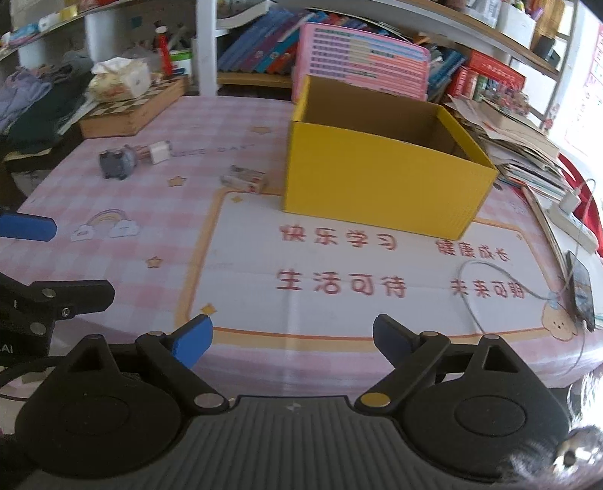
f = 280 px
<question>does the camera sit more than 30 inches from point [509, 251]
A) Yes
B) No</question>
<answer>B</answer>
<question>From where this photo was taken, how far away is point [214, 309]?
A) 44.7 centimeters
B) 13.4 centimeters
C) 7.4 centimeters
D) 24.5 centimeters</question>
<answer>D</answer>
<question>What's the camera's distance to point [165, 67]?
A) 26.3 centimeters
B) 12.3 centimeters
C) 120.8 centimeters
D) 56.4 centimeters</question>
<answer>D</answer>
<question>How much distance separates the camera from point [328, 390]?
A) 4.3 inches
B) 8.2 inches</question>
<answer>B</answer>
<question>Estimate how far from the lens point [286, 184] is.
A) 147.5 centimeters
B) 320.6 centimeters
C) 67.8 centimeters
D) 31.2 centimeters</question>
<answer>D</answer>
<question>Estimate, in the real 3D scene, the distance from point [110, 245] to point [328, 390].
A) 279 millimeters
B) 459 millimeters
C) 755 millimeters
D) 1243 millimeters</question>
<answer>A</answer>
